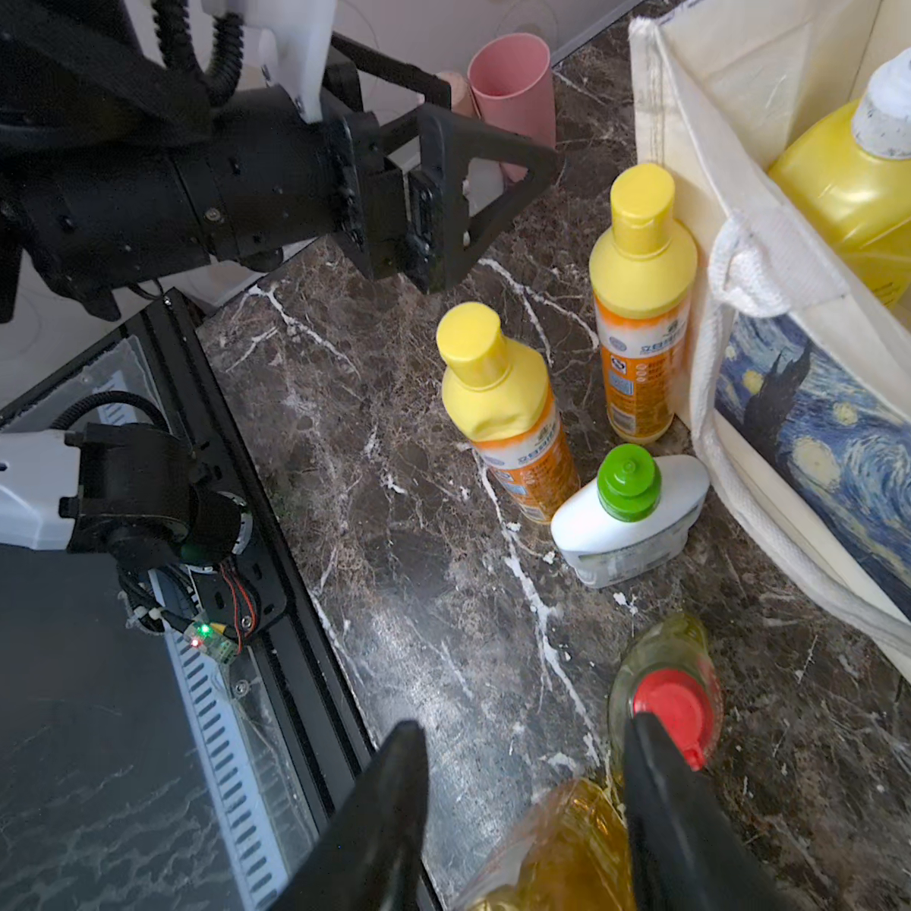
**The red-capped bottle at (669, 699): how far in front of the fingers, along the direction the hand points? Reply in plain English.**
The forward offset of the red-capped bottle at (669, 699) from the gripper's fingertips along the approach axis is 6.6 cm.

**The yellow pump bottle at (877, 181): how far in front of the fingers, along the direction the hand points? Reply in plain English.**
The forward offset of the yellow pump bottle at (877, 181) from the gripper's fingertips along the approach axis is 18.7 cm.

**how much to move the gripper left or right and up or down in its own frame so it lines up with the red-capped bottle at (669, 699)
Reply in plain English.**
The in-plane displacement from the gripper axis to the red-capped bottle at (669, 699) amounts to 5.2 cm right and 6.9 cm down.

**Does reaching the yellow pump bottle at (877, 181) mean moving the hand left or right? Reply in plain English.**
Relative to the gripper, the yellow pump bottle at (877, 181) is on the right.

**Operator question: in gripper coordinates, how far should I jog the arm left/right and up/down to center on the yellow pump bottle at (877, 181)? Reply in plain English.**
To line the gripper up with the yellow pump bottle at (877, 181) in its own frame, it should move 15.3 cm right and 8.8 cm up.

